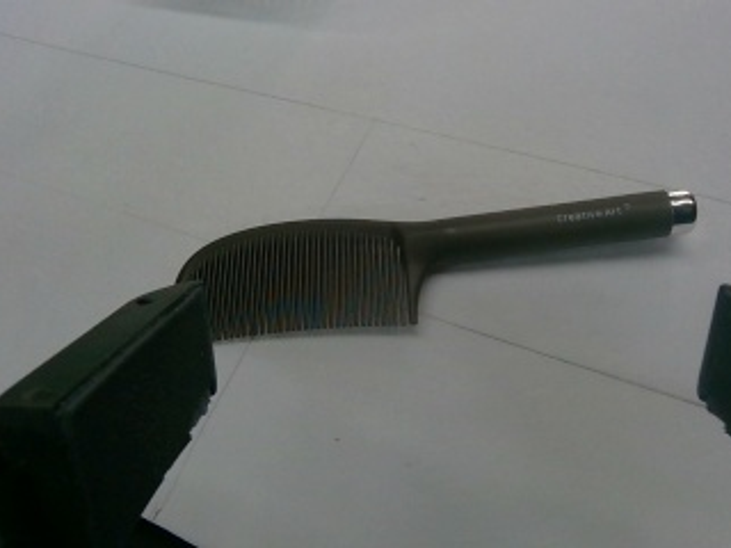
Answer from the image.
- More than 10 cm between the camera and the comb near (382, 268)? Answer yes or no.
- Yes.
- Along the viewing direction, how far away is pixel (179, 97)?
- Approx. 29.0 cm.
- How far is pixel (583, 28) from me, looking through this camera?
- Approx. 26.3 cm.
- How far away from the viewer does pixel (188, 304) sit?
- Approx. 8.5 cm.
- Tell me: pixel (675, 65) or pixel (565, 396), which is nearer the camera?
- Pixel (565, 396).
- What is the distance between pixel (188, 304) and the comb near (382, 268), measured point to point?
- Approx. 12.7 cm.
